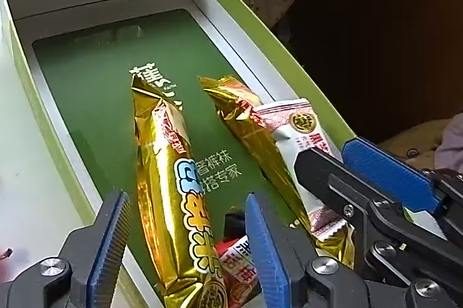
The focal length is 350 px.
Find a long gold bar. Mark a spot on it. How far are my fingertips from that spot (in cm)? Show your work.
Where the fingertips would meet: at (183, 202), depth ~ 13.1 cm
Long gold bar: at (181, 213), depth ~ 13.4 cm
Ahead = object depth - fingertip depth = 13.4 - 13.1 = 0.3 cm
Right of the fingertips ~ -0.1 cm
Down from the fingertips ~ 0.5 cm
Total distance = sqrt(ahead**2 + right**2 + down**2) = sqrt(0.3**2 + (-0.1)**2 + 0.5**2) = 0.6 cm
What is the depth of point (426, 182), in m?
0.133
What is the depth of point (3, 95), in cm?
17.9
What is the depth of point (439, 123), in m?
0.743
